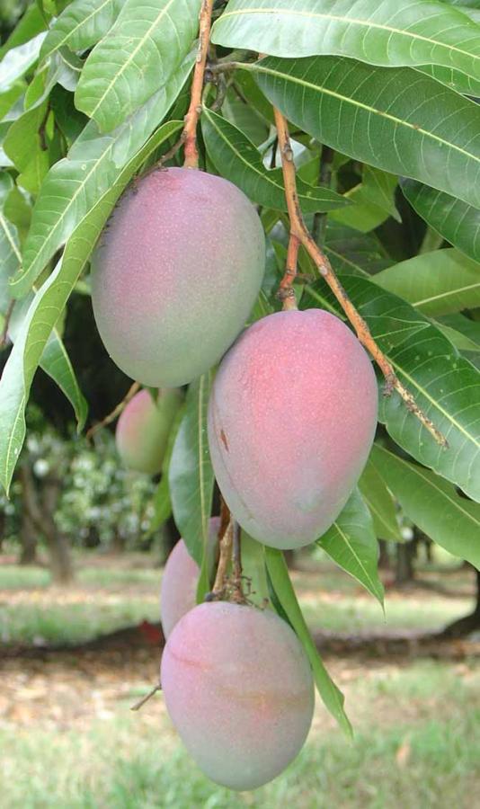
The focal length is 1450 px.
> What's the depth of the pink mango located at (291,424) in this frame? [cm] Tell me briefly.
72.5 centimeters or so.
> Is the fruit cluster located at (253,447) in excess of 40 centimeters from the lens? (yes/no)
Yes
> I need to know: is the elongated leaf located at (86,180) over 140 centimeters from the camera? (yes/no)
No
